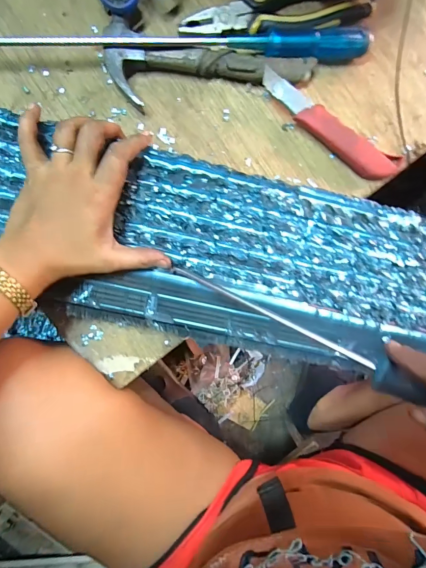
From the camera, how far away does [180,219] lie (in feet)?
1.026

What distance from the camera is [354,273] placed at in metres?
0.336

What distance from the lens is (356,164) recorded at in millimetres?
338

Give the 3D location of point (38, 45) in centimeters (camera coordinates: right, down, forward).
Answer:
(-17.4, -23.9, 33.3)

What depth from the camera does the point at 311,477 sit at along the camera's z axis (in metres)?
0.368

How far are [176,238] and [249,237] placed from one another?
70 mm

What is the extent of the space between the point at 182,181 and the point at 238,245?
0.263 feet

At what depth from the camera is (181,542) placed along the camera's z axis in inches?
14.26

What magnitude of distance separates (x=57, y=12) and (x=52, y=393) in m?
0.371

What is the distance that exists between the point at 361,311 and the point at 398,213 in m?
0.104

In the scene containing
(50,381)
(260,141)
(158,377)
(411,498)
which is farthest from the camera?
(158,377)

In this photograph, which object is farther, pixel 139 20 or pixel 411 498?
pixel 411 498

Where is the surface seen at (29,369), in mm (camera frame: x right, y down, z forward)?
(-162, 75, 302)

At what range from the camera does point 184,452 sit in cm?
37.1

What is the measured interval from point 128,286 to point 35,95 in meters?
0.215

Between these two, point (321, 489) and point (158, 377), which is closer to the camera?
point (321, 489)

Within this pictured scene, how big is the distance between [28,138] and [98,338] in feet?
0.640

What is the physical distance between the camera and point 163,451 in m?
0.357

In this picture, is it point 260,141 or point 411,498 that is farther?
point 411,498

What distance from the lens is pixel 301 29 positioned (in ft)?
1.028

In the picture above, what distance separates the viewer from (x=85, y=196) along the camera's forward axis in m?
0.271

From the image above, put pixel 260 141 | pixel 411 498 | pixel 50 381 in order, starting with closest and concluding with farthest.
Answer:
1. pixel 50 381
2. pixel 260 141
3. pixel 411 498

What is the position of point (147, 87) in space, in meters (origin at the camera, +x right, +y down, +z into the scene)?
(-0.066, -0.201, 0.339)
